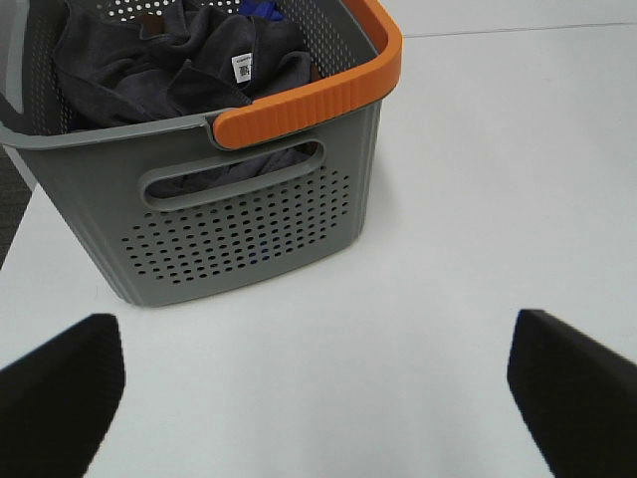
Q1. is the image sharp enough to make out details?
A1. Yes, the view is reasonably sharp and details like the small holes are easy to make out.

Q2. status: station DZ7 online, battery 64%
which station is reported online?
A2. DZ7

Q3. what is distance of pixel (46, 53) to the camera
A3. 18.2 in

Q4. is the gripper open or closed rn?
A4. open

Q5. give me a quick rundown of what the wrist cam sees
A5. A grey plastic basket with perforated sides and an orange handle sits on a plain white surface, with dark cloth inside it. Two black gripper fingers show at the lower left and lower right corners. The space between the fingers is empty.

